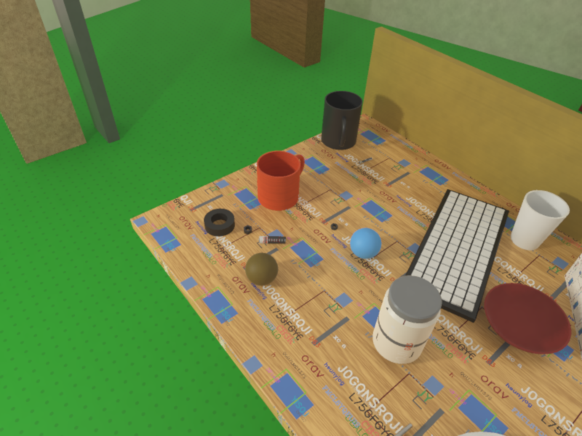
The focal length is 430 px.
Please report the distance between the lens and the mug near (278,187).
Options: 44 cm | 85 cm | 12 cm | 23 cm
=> 85 cm
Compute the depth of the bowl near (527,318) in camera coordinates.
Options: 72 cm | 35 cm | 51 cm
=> 72 cm
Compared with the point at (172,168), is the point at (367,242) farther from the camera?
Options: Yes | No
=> No
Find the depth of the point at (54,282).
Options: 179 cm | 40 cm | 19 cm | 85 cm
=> 179 cm
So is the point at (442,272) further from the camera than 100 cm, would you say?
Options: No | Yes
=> No
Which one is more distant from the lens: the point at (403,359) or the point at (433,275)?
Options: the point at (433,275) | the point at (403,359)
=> the point at (433,275)
